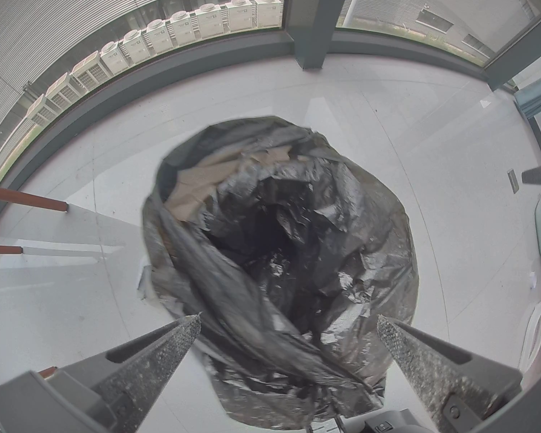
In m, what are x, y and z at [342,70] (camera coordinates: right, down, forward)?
(0.211, -0.453, 0.466)

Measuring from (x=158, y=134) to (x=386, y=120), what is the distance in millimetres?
609

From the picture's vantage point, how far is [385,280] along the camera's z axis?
0.412 ft

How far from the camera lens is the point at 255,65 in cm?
45.4

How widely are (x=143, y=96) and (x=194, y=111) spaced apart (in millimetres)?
192

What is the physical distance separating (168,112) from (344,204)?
506 millimetres

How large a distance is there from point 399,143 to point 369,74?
26.0cm

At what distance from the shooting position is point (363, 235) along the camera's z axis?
0.421 feet

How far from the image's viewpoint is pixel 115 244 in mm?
367

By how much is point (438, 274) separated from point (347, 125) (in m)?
0.478

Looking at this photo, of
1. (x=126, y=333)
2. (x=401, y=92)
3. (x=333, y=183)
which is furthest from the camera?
(x=401, y=92)

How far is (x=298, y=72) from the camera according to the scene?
45.5cm

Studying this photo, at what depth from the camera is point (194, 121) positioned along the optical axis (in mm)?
421

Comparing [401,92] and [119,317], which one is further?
[401,92]

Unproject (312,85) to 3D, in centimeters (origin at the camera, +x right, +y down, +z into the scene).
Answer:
(11.0, -36.2, 44.9)

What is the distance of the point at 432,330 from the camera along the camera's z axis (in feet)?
1.156

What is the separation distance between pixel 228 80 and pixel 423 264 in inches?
28.12

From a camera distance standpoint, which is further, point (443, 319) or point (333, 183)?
point (443, 319)

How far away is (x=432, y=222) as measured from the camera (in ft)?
1.337

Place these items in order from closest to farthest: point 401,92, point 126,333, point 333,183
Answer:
1. point 333,183
2. point 126,333
3. point 401,92

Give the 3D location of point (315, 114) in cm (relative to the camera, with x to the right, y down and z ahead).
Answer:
(11.1, -26.0, 43.5)

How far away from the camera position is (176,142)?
16.22 inches
